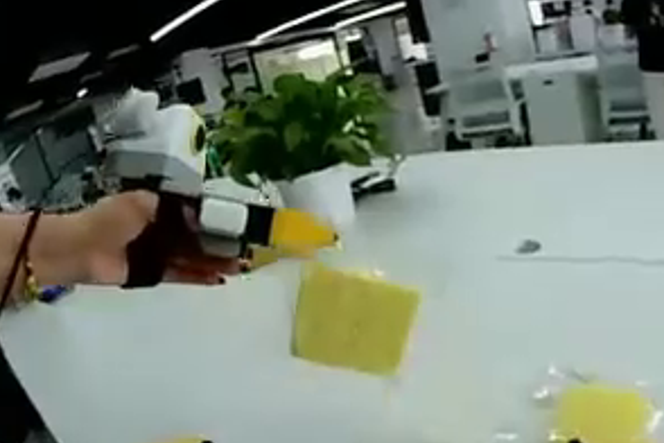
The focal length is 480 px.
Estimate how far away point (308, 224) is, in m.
0.338
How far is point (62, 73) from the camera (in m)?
4.871
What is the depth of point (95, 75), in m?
5.243
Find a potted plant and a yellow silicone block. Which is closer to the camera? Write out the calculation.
Potted plant: at (292, 136), depth ≈ 81.2 cm
Yellow silicone block: at (353, 317), depth ≈ 34.1 cm
Comparison: 34.1 < 81.2
Closer to the camera: yellow silicone block
